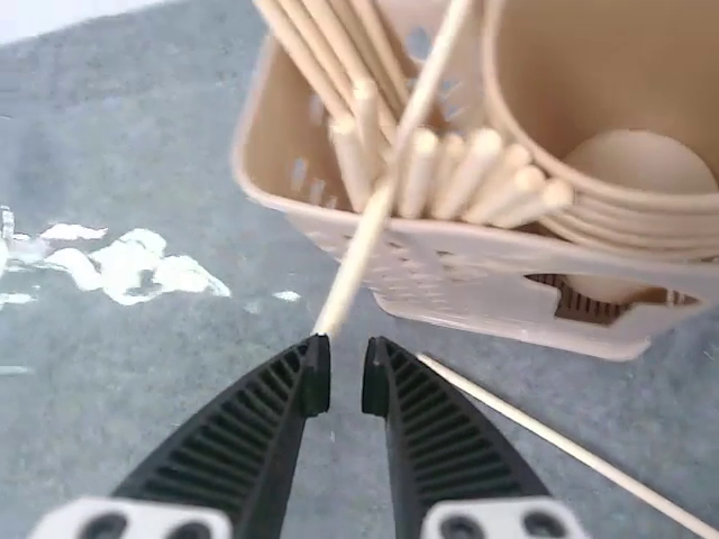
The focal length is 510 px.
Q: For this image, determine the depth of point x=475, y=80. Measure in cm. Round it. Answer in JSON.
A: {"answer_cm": 18}
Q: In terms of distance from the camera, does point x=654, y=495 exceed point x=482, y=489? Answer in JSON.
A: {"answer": true}
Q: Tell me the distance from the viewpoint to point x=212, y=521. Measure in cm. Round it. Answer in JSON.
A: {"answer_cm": 7}
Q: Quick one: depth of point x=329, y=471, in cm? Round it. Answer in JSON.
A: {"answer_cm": 27}
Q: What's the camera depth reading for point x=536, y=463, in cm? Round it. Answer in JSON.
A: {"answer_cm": 25}
